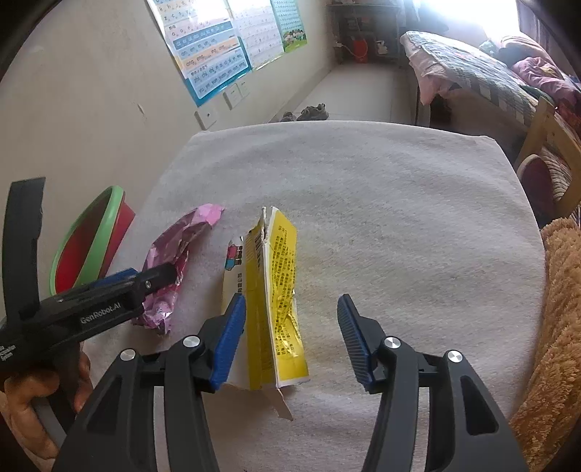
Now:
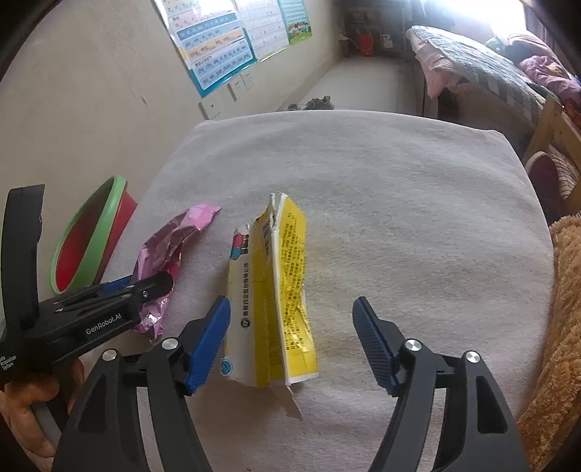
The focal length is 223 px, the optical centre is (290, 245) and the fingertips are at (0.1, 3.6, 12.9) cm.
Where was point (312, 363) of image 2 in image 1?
[302, 368]
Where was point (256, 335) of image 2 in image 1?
[249, 341]
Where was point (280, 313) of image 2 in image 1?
[270, 321]
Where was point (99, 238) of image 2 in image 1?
[99, 246]
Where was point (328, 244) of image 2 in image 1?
[318, 254]
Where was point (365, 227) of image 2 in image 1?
[355, 237]
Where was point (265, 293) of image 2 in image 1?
[257, 302]
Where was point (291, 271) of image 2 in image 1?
[281, 281]
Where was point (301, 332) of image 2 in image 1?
[292, 338]
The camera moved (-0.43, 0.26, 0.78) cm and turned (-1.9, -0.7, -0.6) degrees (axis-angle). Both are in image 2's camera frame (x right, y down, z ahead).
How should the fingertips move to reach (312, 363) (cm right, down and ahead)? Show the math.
Match in image 1: (302, 368)
Lens distortion: too large to triangulate
Depth ≈ 11.2 cm
Right of the camera ≈ 1.2 cm
Down from the camera ≈ 6.6 cm
From the fingertips = (right, down, depth) - fingertips = (1.2, 6.6, 11.2) - (0.1, 3.6, 12.9) = (1.1, 3.0, -1.7) cm
If I closed now, would that point be between the fingertips? no
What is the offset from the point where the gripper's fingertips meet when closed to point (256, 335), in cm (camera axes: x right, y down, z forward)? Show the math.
Match in image 1: (249, 341)
Lens distortion: small
Without the rotation = (249, 341) rotated by (1.9, 0.7, 0.6) degrees = (251, 332)
Disparity in x = 251 - 256 = -5 px, too small to triangulate
Depth ≈ 11.6 cm
Right of the camera ≈ -1.9 cm
Down from the camera ≈ 5.0 cm
From the fingertips = (right, down, depth) - fingertips = (-1.9, 5.0, 11.6) - (0.1, 3.6, 12.9) = (-2.0, 1.4, -1.3) cm
If I closed now, would that point be between the fingertips? maybe
